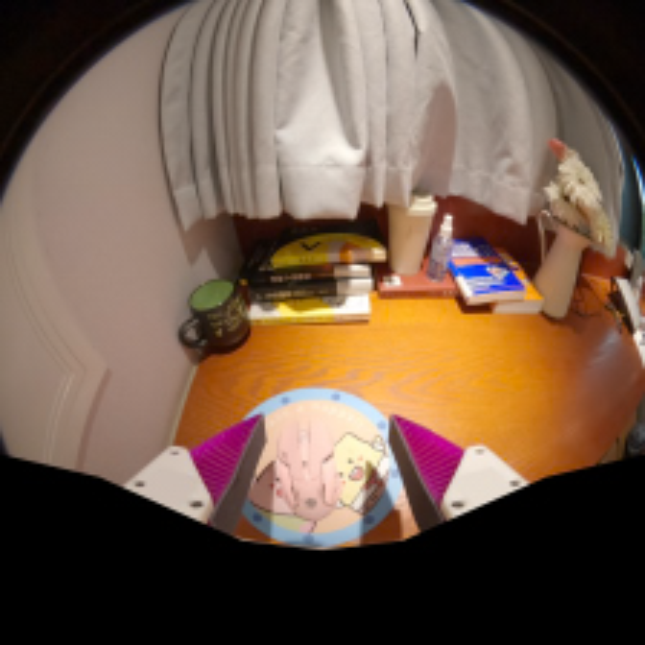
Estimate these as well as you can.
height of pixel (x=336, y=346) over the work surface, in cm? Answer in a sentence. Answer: Its height is 0.0 cm.
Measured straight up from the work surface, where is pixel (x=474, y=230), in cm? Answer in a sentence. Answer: It's 7.9 cm up.
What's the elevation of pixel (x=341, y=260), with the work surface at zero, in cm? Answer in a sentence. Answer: Its height is 8.1 cm.
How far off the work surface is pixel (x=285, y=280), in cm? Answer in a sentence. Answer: It's 5.9 cm up.
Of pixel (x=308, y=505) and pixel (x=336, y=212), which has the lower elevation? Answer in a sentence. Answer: It's pixel (x=308, y=505).
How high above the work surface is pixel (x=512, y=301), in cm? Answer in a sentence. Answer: Its height is 3.2 cm.
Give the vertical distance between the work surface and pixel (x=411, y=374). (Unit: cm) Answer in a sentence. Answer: Its height is 0.0 cm.
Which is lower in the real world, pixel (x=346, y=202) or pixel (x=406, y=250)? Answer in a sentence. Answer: It's pixel (x=406, y=250).
